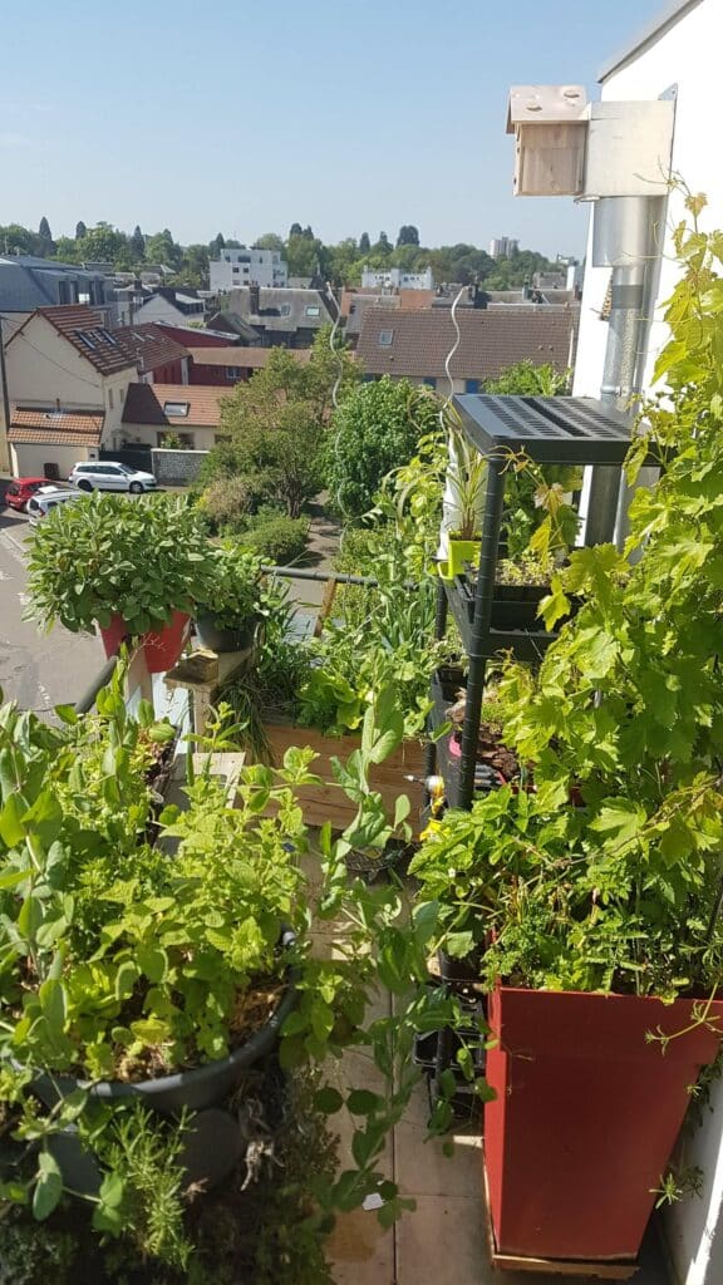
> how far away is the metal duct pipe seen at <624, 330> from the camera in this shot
The metal duct pipe seen at <624, 330> sits about 2697 mm away.
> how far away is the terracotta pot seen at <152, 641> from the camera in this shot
The terracotta pot seen at <152, 641> sits about 3129 mm away.
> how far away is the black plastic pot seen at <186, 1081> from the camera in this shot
The black plastic pot seen at <186, 1081> sits about 1740 mm away.
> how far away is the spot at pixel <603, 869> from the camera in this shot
The spot at pixel <603, 869> sits about 2165 mm away.
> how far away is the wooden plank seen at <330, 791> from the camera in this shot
The wooden plank seen at <330, 791> sits about 3483 mm away.
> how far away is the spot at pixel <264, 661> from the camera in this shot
The spot at pixel <264, 661> sits about 3560 mm away.
